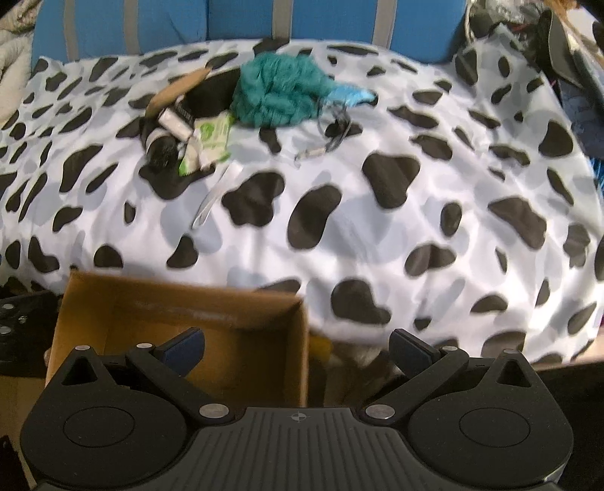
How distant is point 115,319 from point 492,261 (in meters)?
0.480

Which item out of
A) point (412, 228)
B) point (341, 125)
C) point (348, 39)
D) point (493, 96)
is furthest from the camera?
point (348, 39)

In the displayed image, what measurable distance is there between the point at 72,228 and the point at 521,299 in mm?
578

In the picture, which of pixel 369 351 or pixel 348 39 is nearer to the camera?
pixel 369 351

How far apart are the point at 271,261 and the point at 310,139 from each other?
0.173 meters

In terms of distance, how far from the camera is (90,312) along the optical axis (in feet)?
0.868

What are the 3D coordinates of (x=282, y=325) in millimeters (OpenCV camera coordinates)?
(-17, 65, 285)

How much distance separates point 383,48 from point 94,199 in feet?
2.063

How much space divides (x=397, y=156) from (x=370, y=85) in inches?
7.73

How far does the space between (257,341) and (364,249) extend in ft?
0.532

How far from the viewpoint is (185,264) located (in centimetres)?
28.4

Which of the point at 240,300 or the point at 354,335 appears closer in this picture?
the point at 240,300

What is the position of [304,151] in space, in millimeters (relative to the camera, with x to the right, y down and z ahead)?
(6, -137, 329)

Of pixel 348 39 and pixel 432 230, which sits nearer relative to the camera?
pixel 432 230

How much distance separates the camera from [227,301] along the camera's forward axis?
24.2cm

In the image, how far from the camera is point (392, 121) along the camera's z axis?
34.7 cm

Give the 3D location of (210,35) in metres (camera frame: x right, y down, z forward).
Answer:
(-0.215, -0.551, 0.495)

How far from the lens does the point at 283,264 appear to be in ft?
0.938

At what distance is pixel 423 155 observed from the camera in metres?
0.319

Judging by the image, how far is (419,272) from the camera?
10.89 inches

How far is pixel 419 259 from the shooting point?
0.904ft

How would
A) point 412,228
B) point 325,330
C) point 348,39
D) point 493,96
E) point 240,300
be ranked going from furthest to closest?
point 348,39, point 493,96, point 325,330, point 412,228, point 240,300

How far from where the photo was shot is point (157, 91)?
40.3 centimetres
